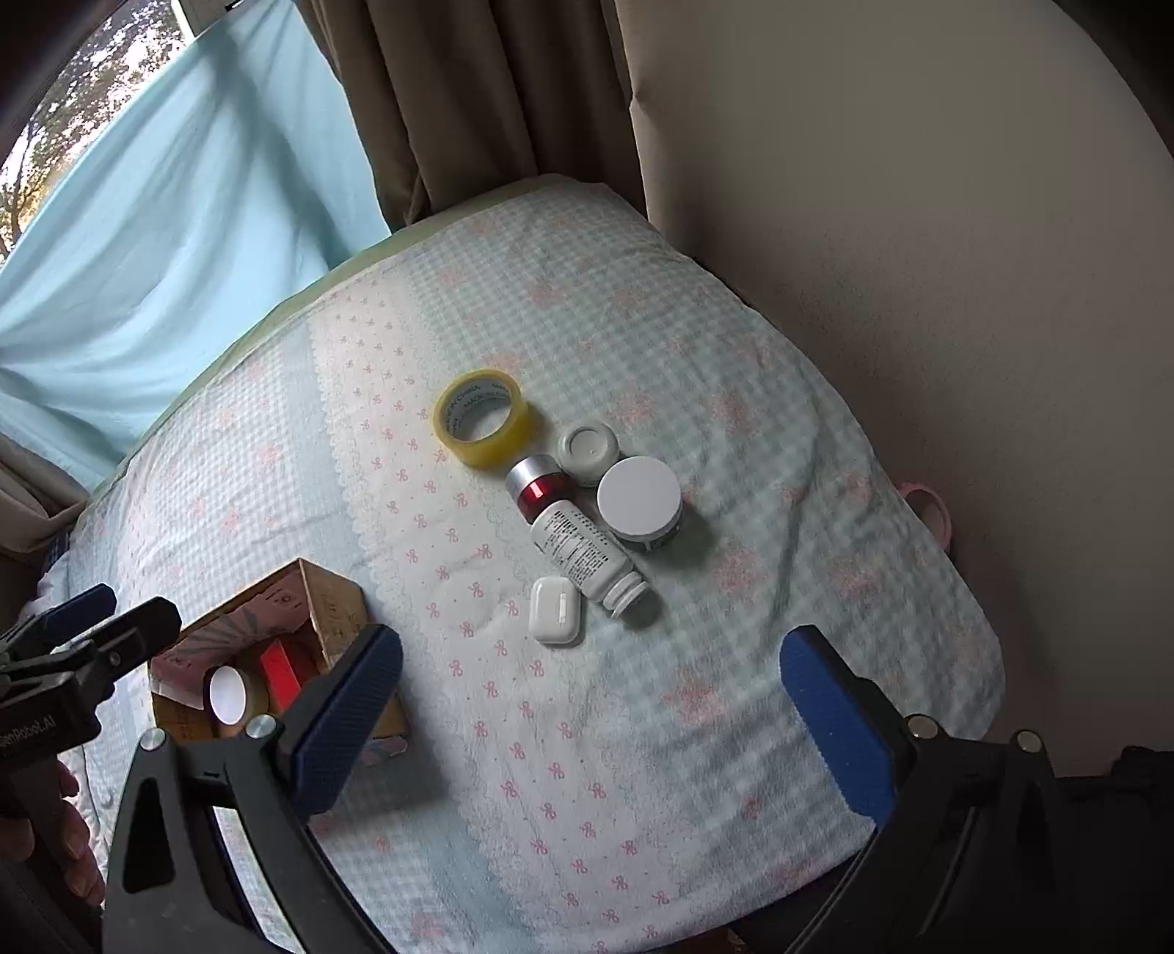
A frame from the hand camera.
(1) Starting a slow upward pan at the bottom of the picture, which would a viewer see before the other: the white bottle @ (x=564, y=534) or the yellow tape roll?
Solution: the white bottle
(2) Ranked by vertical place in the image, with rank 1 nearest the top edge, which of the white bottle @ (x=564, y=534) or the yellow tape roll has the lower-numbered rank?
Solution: the yellow tape roll
